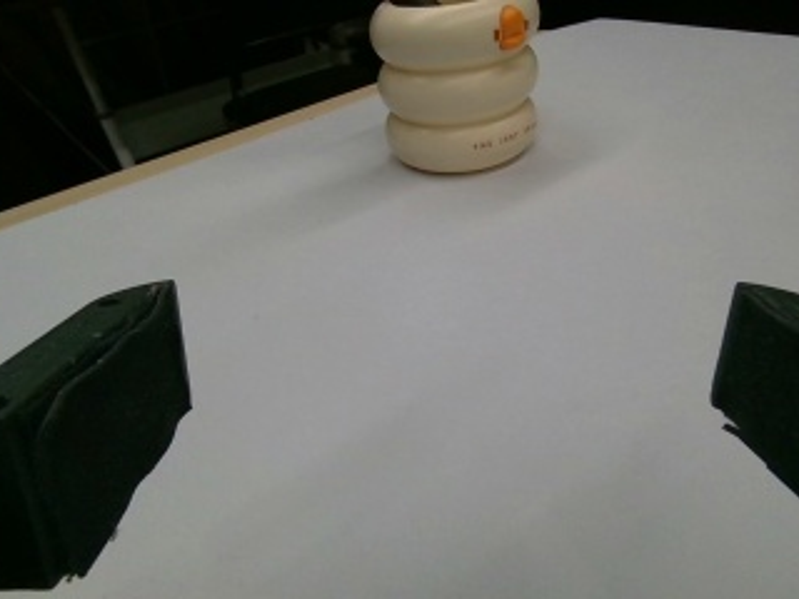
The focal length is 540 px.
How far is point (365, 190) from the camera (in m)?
0.355
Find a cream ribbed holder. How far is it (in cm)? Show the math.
Pixel: (458, 76)
Endpoints: (378, 86), (533, 86)
Span in the image = 533 − 378 = 155 px
True span ≈ 9.6 cm
Distance from the camera = focal length × true span / span in the image = 540 × 9.6 / 155 = 33.4 cm
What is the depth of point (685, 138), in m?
0.361
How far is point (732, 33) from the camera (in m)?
0.545
